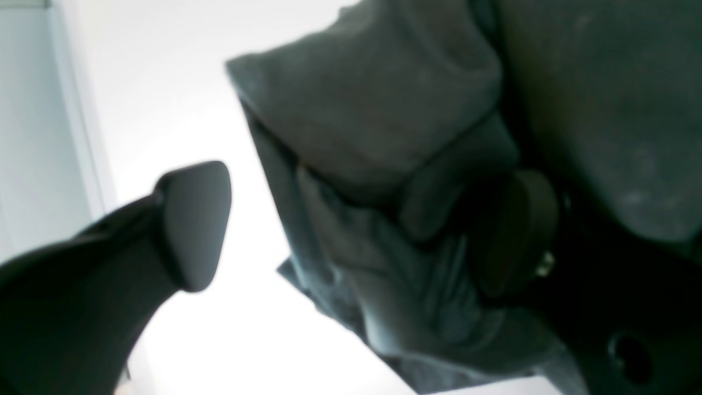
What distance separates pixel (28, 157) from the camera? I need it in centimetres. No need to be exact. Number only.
43
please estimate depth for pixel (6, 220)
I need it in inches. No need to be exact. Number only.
17
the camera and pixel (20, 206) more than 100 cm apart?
no
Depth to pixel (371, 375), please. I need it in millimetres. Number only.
181
